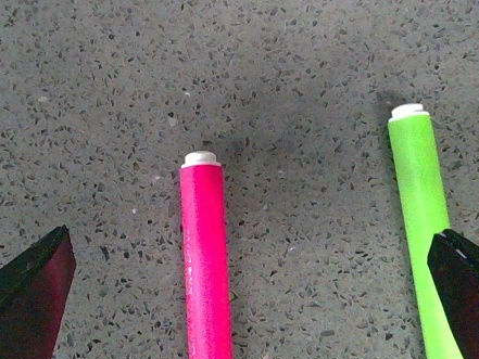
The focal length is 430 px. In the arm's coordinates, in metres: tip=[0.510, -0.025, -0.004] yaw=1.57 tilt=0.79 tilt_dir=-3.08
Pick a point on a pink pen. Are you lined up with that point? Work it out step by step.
Pink pen: at (200, 174)
Going straight down, the gripper lands at: (239, 248)
Offset right in the picture ~ -0.014 m
Offset up in the picture ~ 0.025 m
Picture right, in the arm's axes = (cos(yaw), sin(yaw)) = (cos(1.57), sin(1.57)) = (0.001, 1.000)
Picture up, in the arm's axes = (-sin(yaw), cos(yaw)) = (-1.000, 0.001)
Move = offset right * picture right + offset up * picture up = -0.014 * (0.001, 1.000) + 0.025 * (-1.000, 0.001) = (-0.025, -0.014) m
Target = tip + move = (0.510, -0.025) + (-0.025, -0.014) = (0.485, -0.039) m
Length of the move = sqrt((-0.025)**2 + (-0.014)**2) = 0.029 m
Lined up (within 0.02 m)? 0.029 >= 0.02, so no
